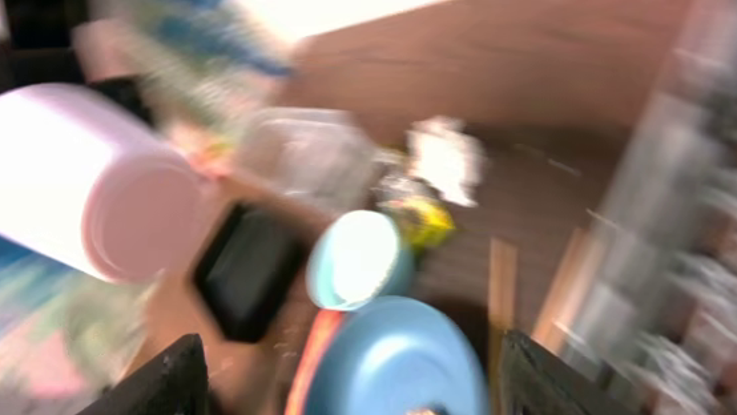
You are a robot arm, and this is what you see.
(1) How far does the spot at pixel (x=571, y=379) lie from the point of view of this shot?
Solution: 75 mm.
(2) Determine whether the spot at pixel (x=39, y=56) is positioned farther from the camera than the spot at pixel (x=277, y=306). Write 1 for yes and 0 for no.
Solution: 0
(3) Depth estimate for the spot at pixel (x=587, y=214), please.
Solution: 366 mm.
(4) please estimate depth for the spot at pixel (x=597, y=53)
Solution: 444 mm.
(5) Let me know the depth of the spot at pixel (x=448, y=270).
Solution: 438 mm.
